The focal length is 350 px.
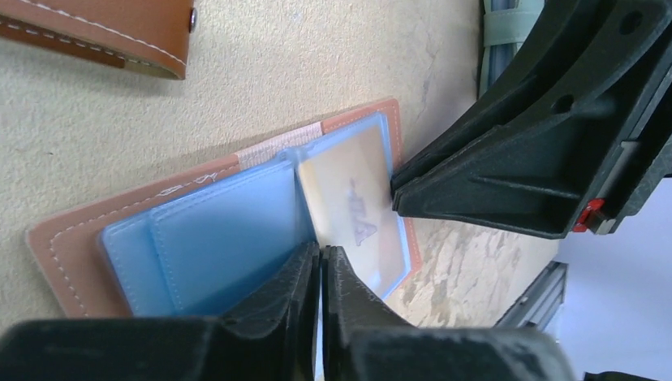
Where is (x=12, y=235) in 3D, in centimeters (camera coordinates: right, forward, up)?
(-7.8, 8.5, -1.1)

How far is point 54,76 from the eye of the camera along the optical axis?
0.087 metres

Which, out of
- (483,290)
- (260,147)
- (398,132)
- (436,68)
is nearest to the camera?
(260,147)

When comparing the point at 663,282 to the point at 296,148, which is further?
the point at 663,282

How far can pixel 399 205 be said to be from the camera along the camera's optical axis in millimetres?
170

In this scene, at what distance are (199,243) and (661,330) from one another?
70.7 centimetres

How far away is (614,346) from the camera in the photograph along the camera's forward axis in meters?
0.567

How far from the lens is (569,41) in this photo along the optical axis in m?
0.152

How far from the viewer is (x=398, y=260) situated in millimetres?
202

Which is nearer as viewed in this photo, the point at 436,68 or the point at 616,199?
the point at 616,199

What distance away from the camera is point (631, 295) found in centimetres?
54.3

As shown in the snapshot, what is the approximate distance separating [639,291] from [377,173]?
23.63 inches

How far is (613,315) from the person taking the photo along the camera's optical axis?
0.563 meters

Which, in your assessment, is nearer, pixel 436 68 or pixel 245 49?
pixel 245 49

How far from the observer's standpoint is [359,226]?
16.8 centimetres

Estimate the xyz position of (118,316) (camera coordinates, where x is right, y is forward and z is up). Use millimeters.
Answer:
(-64, 102, -37)

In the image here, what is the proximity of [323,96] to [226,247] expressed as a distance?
2.97 inches

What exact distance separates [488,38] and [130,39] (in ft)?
0.782

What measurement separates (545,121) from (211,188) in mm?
130

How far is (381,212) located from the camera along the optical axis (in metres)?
0.181

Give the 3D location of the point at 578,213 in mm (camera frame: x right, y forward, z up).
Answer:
(110, 157, -10)

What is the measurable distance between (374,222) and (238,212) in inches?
3.08

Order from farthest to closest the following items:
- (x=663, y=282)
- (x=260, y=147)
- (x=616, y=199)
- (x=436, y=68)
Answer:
(x=663, y=282), (x=436, y=68), (x=616, y=199), (x=260, y=147)
